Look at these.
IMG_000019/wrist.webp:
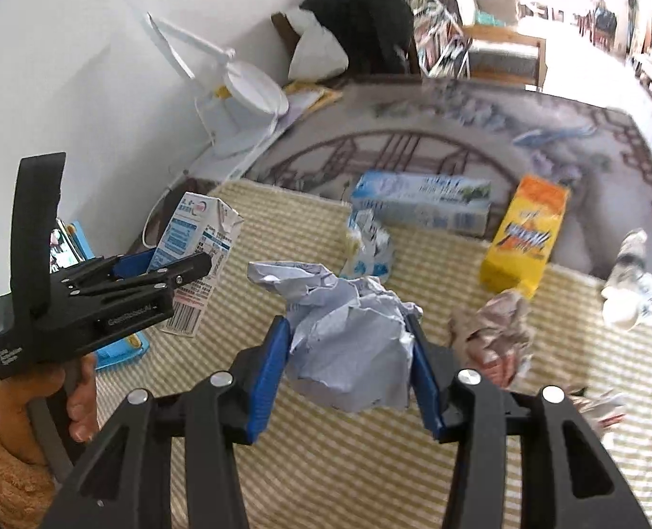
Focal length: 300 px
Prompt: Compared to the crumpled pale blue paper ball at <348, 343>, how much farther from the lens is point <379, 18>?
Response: 472 millimetres

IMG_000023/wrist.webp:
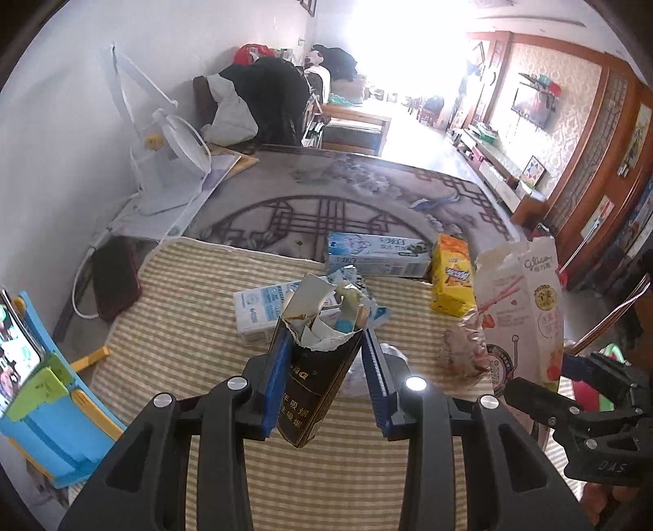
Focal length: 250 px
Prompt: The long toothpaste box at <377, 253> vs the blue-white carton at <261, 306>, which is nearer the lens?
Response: The blue-white carton

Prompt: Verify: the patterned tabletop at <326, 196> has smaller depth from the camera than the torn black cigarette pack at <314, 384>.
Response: No

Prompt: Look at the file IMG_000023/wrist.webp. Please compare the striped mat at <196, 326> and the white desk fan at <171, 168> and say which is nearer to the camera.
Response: The striped mat

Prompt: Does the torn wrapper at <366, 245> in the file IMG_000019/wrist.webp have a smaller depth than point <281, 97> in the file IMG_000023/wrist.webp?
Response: Yes

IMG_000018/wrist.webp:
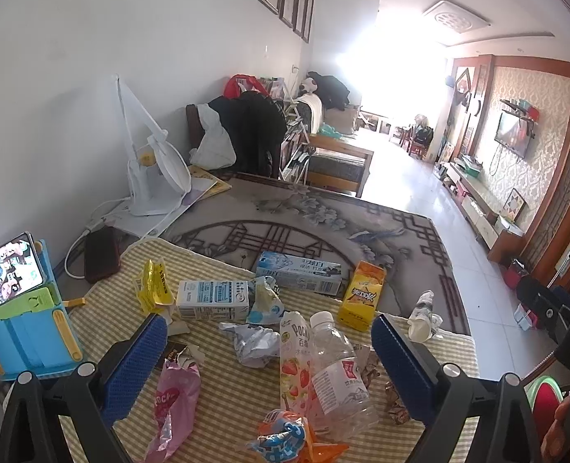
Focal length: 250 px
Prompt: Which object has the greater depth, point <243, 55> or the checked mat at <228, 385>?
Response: Point <243, 55>

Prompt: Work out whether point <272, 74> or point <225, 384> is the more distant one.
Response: Point <272, 74>

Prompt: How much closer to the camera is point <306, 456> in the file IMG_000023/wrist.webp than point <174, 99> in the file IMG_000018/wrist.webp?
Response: 502 millimetres

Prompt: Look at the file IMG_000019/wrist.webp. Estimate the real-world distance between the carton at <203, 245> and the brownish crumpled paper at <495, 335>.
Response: 219 millimetres

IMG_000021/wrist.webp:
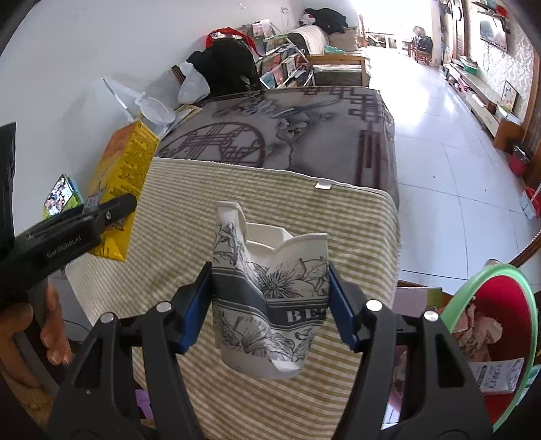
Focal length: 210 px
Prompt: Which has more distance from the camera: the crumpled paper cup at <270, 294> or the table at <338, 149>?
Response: The table

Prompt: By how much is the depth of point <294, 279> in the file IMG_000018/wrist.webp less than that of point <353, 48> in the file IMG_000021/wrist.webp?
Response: 1685 millimetres

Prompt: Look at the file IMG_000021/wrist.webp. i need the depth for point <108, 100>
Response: 536 millimetres

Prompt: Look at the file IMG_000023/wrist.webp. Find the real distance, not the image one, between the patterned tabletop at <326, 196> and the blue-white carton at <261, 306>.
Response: 293 millimetres

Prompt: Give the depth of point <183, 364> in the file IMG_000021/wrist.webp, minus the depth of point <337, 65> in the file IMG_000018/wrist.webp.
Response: -2773 millimetres

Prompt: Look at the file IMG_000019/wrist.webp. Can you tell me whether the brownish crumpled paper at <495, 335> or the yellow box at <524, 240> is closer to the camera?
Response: The brownish crumpled paper

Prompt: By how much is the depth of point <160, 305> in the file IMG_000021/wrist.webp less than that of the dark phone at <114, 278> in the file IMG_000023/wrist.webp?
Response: 205 millimetres

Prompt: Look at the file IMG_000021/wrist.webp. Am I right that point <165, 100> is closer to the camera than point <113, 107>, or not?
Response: No

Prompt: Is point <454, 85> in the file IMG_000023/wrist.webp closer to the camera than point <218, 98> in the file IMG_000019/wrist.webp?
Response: No

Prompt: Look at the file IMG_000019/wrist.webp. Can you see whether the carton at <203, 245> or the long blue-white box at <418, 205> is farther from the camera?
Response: The long blue-white box

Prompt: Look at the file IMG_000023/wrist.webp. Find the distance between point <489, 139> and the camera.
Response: 2636 millimetres

